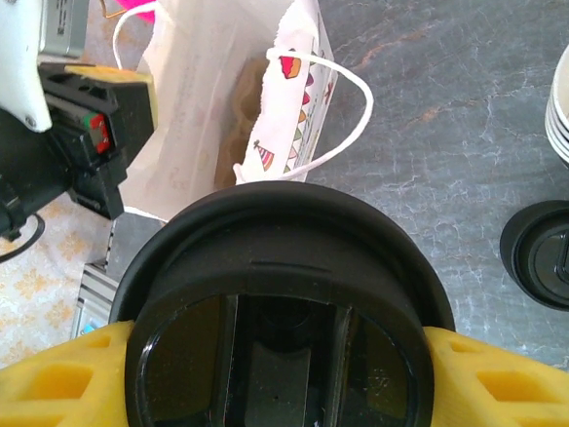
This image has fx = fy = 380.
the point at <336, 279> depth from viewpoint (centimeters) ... 7.1
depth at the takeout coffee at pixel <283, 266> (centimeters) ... 7.2
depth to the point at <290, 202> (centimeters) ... 8.8
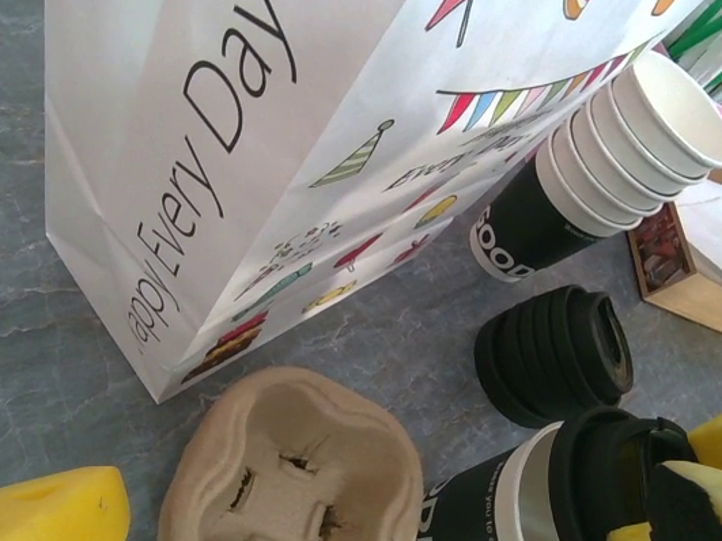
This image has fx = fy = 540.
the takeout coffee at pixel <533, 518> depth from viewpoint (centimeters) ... 20.5
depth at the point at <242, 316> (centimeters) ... 22.2
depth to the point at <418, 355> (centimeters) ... 36.3
